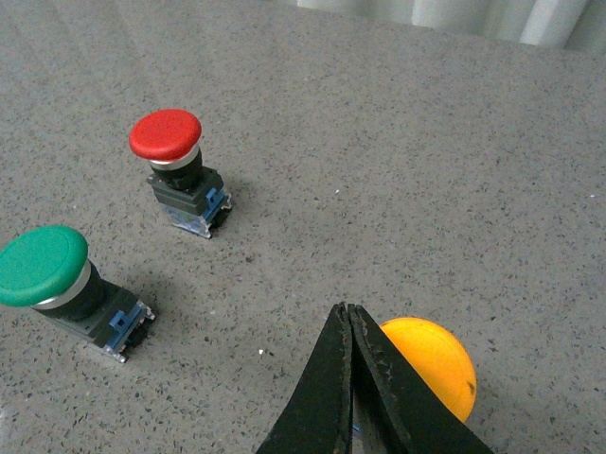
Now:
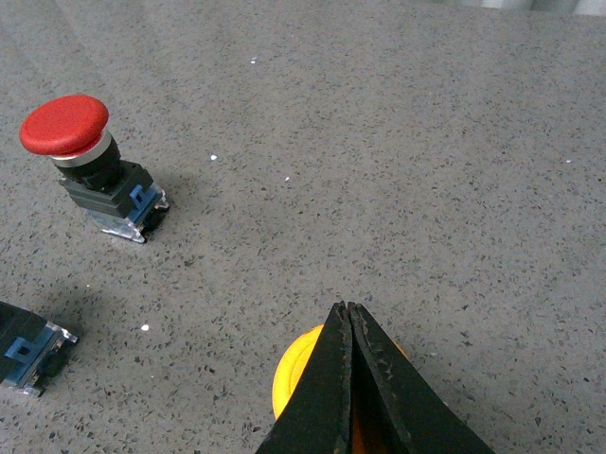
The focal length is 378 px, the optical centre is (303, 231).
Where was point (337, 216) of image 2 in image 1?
[382, 228]
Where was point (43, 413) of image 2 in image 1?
[128, 377]
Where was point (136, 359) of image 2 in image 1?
[206, 339]
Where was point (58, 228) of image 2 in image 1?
[133, 218]
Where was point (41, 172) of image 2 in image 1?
[115, 167]
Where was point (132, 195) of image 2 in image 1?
[207, 196]
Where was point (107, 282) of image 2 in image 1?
[178, 270]
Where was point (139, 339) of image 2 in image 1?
[208, 321]
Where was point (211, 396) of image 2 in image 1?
[271, 375]
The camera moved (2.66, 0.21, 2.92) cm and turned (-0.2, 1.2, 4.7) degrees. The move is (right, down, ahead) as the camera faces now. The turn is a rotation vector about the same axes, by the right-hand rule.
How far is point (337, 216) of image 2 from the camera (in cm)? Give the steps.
Match in image 1: (382, 228)
Lens distortion: small
With the camera's turn undone = (382, 228) rotated by (0.2, -1.2, -4.7) degrees = (373, 221)
Disparity in x = 373 - 337 = 36 px
Pixels from centre = 373 - 303 = 70 px
Depth = (focal length · move right - pixels from centre · move ahead) / disparity = (378 · 2.66 - 70 · 2.92) / 36 = (1005.48 - 204.4) / 36 = 801.08 / 36 = 22.3 cm
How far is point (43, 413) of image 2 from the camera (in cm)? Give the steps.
Match in image 1: (128, 377)
Lens distortion: small
With the camera's turn undone = (128, 377) rotated by (0.2, -1.2, -4.7) degrees = (131, 391)
Disparity in x = 131 - 43 = 88 px
Pixels from centre = 131 - 303 = -172 px
Depth = (focal length · move right - pixels from centre · move ahead) / disparity = (378 · 2.66 - (-172) · 2.92) / 88 = (1005.48 - (-502.24)) / 88 = 1507.72 / 88 = 17.1 cm
